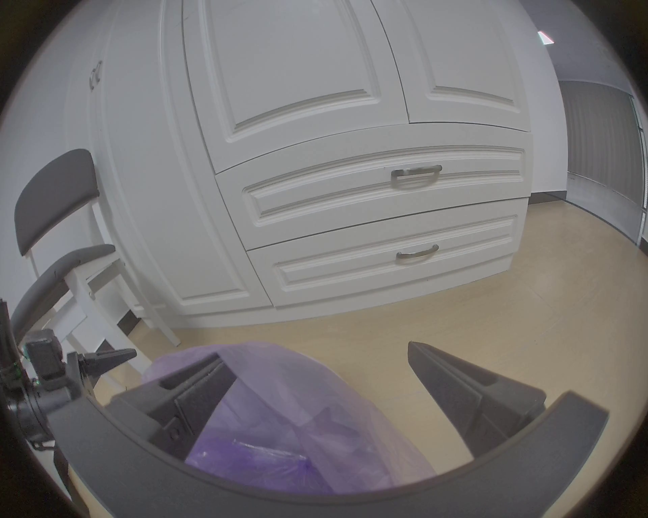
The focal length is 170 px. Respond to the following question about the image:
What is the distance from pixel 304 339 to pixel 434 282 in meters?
0.396

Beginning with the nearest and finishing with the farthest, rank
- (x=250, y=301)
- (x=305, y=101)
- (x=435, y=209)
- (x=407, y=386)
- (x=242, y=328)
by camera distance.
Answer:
1. (x=305, y=101)
2. (x=407, y=386)
3. (x=435, y=209)
4. (x=250, y=301)
5. (x=242, y=328)

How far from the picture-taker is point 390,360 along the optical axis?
1.128 ft

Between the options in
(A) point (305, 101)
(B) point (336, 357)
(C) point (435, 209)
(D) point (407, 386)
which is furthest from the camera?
(B) point (336, 357)

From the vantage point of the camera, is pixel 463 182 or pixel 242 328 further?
pixel 242 328

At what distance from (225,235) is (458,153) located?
536 millimetres

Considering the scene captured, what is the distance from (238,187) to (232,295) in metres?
0.304

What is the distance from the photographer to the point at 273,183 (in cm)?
31.5

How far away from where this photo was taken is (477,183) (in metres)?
0.294

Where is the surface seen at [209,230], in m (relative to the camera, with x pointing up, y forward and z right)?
(0.068, 0.361, -0.266)

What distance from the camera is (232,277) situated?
0.429m

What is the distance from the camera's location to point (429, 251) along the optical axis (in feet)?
1.218

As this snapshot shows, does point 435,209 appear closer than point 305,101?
No

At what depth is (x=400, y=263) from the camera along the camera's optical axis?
0.407 metres

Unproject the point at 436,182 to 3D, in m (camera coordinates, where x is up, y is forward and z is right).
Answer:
(0.158, 0.303, 0.231)

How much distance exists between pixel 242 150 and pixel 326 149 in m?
0.161

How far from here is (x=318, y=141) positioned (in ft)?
0.899

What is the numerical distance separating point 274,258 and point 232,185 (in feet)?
0.603

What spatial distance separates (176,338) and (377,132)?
2.853 ft

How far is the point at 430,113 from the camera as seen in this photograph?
0.238 m

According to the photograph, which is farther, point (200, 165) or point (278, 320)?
point (278, 320)

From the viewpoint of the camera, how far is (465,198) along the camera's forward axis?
12.35 inches

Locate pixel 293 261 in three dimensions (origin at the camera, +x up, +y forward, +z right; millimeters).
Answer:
(-6, 406, -70)
